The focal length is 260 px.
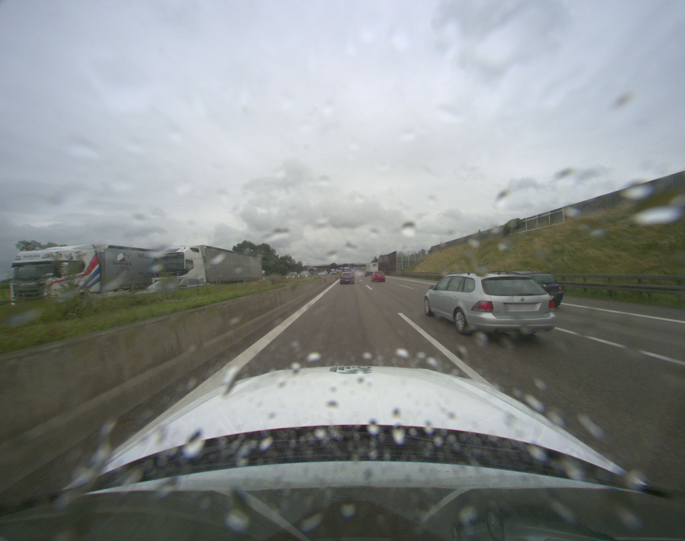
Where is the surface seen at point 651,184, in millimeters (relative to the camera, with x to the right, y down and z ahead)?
(25043, -6872, 21117)

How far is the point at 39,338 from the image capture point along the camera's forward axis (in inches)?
99.9

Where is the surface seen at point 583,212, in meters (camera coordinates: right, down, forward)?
(25.17, -5.93, 27.28)

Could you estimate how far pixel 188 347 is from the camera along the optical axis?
4.09 metres

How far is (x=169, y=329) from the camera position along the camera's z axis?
3.76m

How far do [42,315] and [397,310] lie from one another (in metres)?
8.73

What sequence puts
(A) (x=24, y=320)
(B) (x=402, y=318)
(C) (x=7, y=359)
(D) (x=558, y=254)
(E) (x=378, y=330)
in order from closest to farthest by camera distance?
(C) (x=7, y=359) → (A) (x=24, y=320) → (E) (x=378, y=330) → (B) (x=402, y=318) → (D) (x=558, y=254)

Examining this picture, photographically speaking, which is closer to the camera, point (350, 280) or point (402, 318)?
point (402, 318)

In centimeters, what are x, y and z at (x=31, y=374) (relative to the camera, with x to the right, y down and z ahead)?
(-262, 86, 212)

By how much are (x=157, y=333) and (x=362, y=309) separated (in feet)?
24.0

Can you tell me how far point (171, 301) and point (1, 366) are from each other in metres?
3.79

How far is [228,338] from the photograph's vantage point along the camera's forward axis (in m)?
5.28

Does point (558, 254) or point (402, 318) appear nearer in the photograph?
point (402, 318)

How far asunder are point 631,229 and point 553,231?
9.38m

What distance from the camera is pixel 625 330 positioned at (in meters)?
6.08

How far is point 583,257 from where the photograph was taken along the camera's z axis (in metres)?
19.8

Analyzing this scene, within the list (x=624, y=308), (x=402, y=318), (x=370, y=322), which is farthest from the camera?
(x=624, y=308)

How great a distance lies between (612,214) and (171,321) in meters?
32.5

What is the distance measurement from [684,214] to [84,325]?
93.1ft

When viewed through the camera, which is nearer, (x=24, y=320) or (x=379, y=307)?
(x=24, y=320)

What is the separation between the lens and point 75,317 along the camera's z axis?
4011 mm

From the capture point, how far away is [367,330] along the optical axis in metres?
6.54

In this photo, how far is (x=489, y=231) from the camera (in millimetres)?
45653
